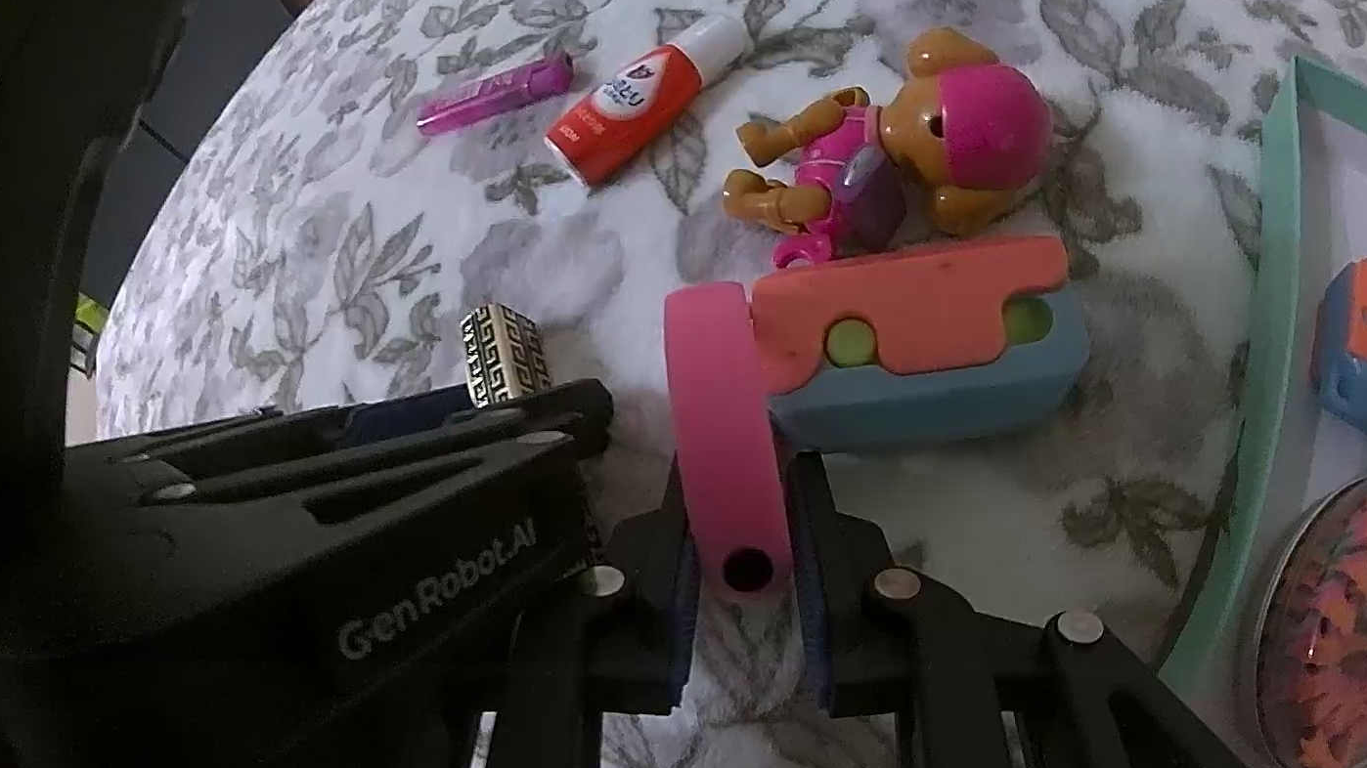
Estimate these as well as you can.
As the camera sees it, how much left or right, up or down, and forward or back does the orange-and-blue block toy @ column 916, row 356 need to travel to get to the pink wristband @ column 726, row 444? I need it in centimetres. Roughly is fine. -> left 4 cm, down 1 cm, back 2 cm
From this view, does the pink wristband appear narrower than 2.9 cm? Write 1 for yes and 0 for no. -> 1
